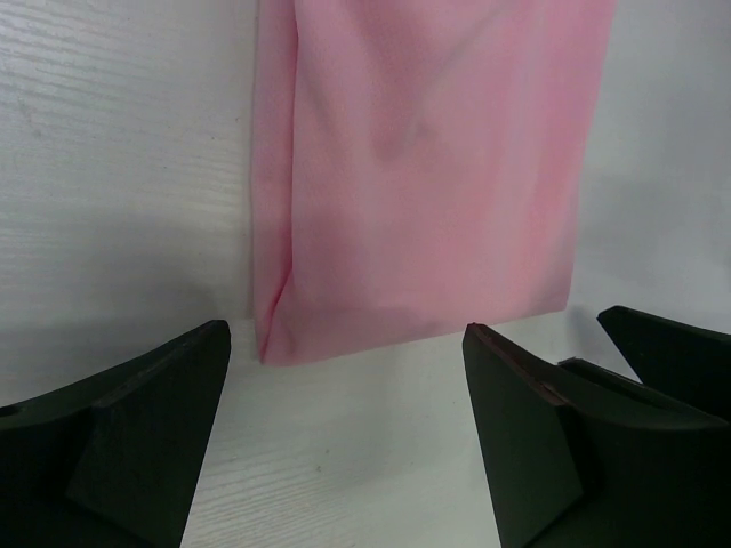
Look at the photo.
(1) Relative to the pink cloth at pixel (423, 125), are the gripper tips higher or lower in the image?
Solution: Lower.
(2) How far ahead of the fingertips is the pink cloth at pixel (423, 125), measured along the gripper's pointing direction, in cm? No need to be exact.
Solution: 6
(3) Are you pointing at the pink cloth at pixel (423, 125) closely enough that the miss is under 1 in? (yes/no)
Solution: No.
